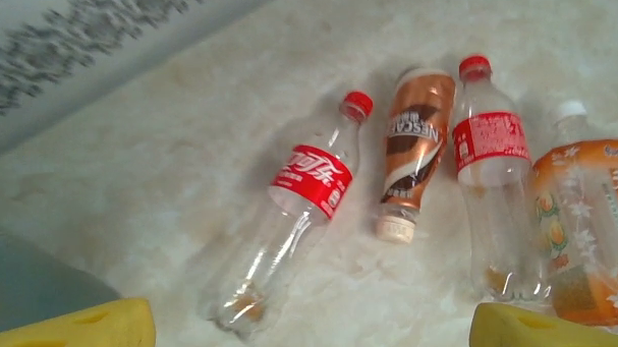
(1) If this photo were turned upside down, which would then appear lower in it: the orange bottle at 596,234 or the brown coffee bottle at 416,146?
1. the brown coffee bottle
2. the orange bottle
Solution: 1
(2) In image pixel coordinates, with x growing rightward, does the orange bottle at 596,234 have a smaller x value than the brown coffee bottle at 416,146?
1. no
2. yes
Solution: 1
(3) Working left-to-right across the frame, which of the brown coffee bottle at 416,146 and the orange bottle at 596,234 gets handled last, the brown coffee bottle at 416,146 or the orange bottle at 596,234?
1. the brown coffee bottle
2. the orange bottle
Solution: 2
